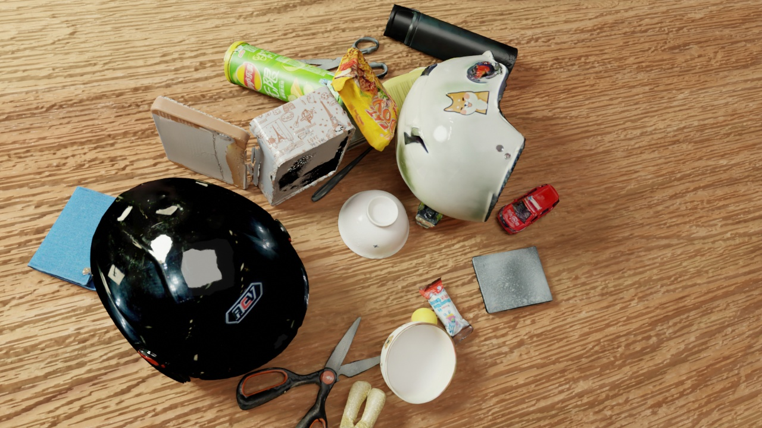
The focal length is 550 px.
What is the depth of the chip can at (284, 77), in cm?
87.2
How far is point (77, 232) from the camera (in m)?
0.748
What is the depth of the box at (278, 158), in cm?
79.4
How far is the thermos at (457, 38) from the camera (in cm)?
101.5
